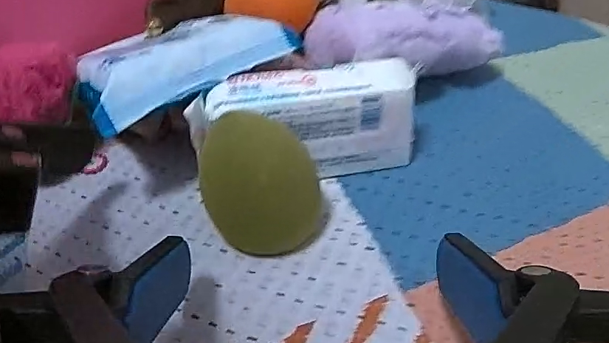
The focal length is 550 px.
Prompt: Picture a shutter sliding down over the image from the top. Which gets covered first: the purple plush or the white tissue pack?
Response: The purple plush

Prompt: If the gripper drifted off the green egg-shaped squishy and ended up over the purple plush, which way did it drift, left or right?
Response: Right

Prompt: With x set to the green egg-shaped squishy's center column, would img[:, x:] contain the purple plush's center?
Response: Yes

Prompt: With y measured upward from the image's bottom edge, is the y of the purple plush less than the y of the white tissue pack?
Response: No

